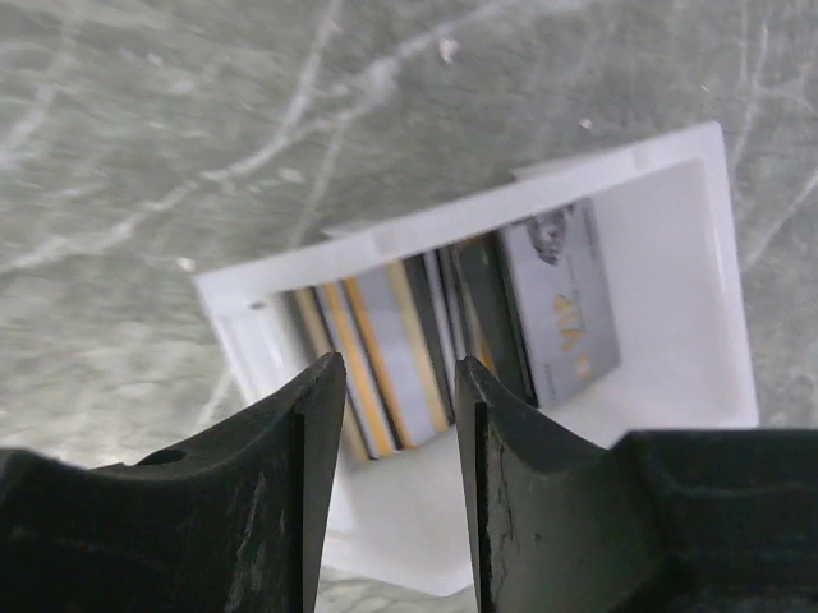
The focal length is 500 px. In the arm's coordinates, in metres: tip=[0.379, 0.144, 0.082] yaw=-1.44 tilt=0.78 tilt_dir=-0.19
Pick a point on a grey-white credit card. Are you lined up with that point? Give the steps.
Grey-white credit card: pixel (555, 264)
Where the gripper would land if it went straight down: (368, 323)
Error right in the image ≈ 0.083 m
Error up in the image ≈ 0.022 m
Image right, in the arm's axes = (cos(yaw), sin(yaw)) = (cos(-1.44), sin(-1.44)) = (0.130, -0.991)
Image up, in the arm's axes = (-sin(yaw), cos(yaw)) = (0.991, 0.130)
Move = error right × image right + error up × image up = 0.083 × (0.130, -0.991) + 0.022 × (0.991, 0.130) = (0.033, -0.079) m
Goal = tip + move = (0.379, 0.144) + (0.033, -0.079) = (0.412, 0.065) m
Distance to move = √(0.033² + (-0.079)²) = 0.086 m
Lined up (within 0.02 m)? 0.086 ≥ 0.02, so no
